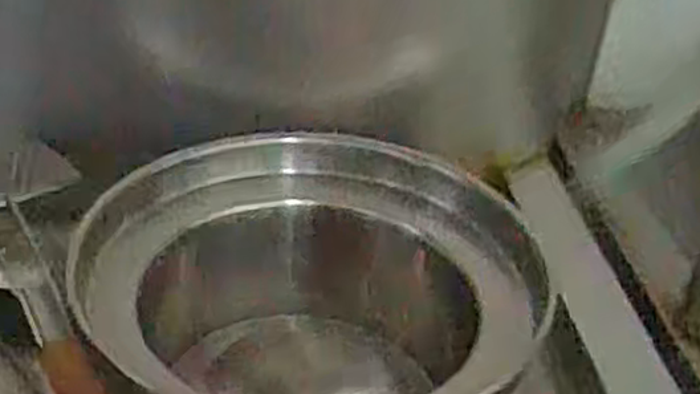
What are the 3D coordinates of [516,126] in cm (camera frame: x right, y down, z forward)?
(18.1, -7.7, 111.6)

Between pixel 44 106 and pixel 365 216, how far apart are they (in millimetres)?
330

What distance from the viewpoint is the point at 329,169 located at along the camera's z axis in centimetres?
74.7

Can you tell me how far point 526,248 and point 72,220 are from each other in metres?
0.325

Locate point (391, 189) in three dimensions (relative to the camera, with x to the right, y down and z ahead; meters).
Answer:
(0.030, -0.006, 0.746)

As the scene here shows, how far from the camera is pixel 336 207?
76.0 centimetres

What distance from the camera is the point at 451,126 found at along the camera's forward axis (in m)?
1.100

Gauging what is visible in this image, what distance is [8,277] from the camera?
662 millimetres

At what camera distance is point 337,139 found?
0.746 m

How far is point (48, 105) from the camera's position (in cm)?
88.7

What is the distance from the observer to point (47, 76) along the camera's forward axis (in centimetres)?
87.3

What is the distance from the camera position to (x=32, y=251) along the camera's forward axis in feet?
2.177

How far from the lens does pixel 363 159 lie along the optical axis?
29.21 inches

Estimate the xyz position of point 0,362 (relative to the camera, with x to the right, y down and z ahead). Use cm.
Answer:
(-20.0, 9.5, 54.3)
